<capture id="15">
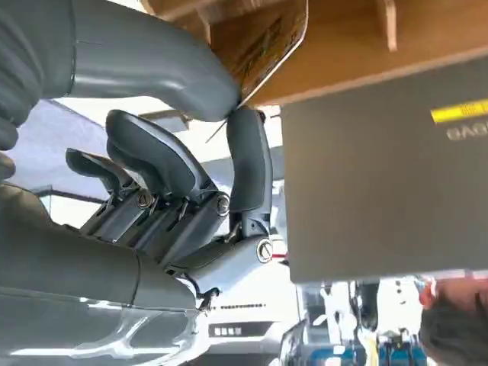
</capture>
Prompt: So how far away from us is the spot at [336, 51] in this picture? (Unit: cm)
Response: 18 centimeters

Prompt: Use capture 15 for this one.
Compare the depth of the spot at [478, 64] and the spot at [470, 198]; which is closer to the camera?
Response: the spot at [470, 198]

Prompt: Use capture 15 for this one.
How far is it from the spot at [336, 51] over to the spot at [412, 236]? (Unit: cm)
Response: 17 centimeters

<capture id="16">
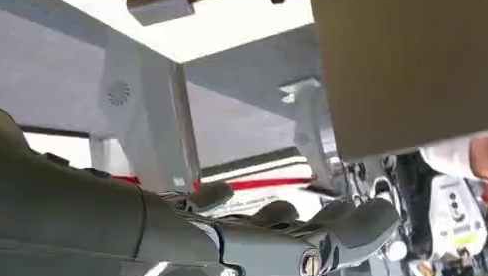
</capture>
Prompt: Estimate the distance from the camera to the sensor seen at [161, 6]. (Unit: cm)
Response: 51 centimeters

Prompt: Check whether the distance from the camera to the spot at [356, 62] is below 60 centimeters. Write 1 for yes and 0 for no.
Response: 1

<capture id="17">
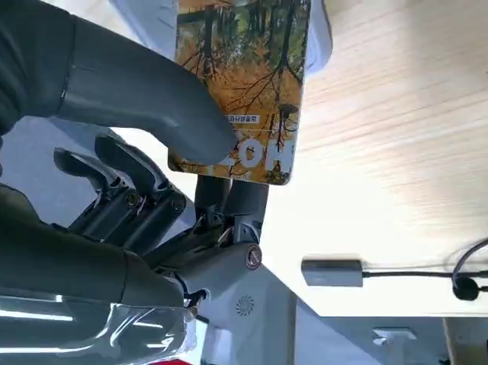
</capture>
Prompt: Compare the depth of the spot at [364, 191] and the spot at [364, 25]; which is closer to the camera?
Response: the spot at [364, 25]

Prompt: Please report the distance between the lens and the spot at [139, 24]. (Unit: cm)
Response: 17 centimeters

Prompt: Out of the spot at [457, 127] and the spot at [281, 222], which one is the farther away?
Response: the spot at [281, 222]

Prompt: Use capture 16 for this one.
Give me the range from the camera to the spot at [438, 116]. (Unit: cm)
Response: 31 centimeters

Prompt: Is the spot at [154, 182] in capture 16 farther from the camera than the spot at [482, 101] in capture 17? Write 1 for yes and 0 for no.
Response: 1

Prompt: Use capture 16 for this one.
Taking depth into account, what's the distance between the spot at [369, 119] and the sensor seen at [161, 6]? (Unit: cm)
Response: 30 centimeters

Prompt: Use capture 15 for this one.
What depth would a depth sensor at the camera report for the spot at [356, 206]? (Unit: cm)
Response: 29 centimeters

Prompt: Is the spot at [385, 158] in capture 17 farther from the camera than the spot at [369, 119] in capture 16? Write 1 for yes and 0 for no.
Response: 0

